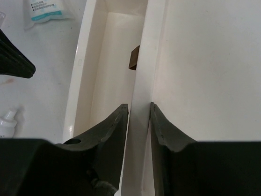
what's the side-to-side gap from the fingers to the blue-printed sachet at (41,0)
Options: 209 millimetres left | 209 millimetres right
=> 209 millimetres left
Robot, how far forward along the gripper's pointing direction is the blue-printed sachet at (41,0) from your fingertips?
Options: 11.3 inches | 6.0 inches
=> 11.3 inches
